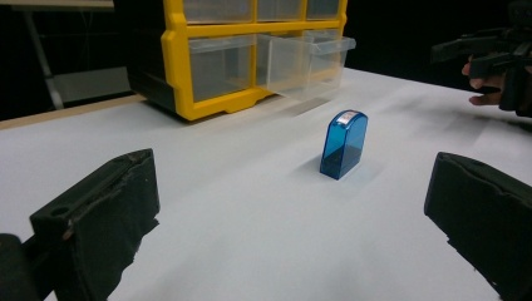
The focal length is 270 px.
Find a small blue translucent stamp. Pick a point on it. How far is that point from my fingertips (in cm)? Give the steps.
Where the fingertips would meet: at (289, 168), depth: about 11.4 cm
Small blue translucent stamp: at (346, 132), depth: about 24.1 cm
Forward = object depth - fingertip depth = 24.1 - 11.4 = 12.7 cm
Right of the fingertips: about 6.2 cm
Down from the fingertips: about -2.4 cm
Distance = sqrt(forward^2 + right^2 + down^2) = sqrt(12.7^2 + 6.2^2 + (-2.4)^2) = 14.3 cm
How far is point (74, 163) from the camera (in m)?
0.269
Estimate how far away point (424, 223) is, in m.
0.216
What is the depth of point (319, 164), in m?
0.289
